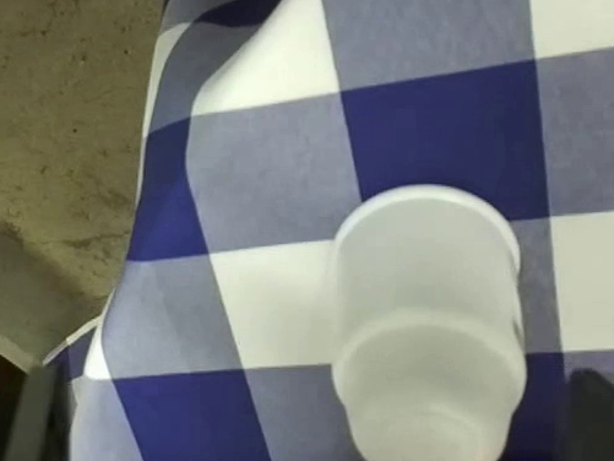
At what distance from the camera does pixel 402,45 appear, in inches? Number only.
8.8
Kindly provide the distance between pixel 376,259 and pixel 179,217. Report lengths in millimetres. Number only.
63
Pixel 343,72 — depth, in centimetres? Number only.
22.7
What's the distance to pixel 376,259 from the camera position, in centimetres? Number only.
21.7
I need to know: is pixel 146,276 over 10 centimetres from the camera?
yes
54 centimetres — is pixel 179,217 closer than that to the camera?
yes
